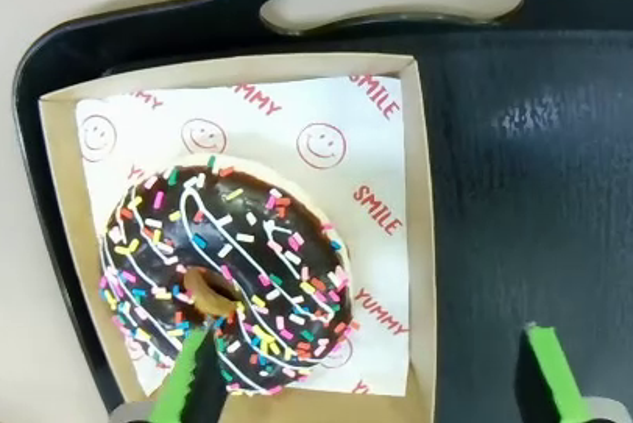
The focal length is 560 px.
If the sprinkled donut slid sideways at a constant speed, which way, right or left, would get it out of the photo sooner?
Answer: left
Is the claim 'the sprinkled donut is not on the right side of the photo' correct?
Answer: yes
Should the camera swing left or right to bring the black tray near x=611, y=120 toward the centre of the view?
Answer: right
